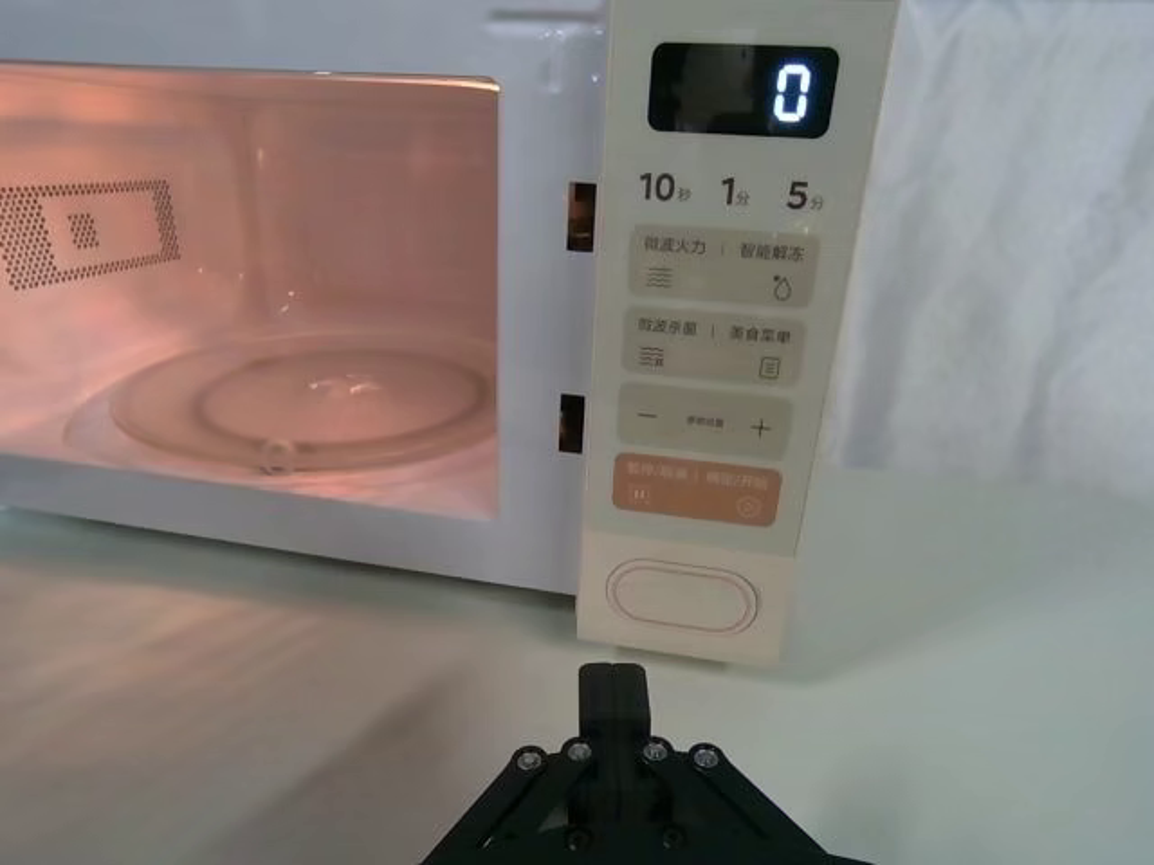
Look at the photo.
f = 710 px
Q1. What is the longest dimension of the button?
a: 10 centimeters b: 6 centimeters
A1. b

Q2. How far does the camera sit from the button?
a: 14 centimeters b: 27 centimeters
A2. b

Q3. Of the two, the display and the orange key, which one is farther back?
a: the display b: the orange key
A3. b

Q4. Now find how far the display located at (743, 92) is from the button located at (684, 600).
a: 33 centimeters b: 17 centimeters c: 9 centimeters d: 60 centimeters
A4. b

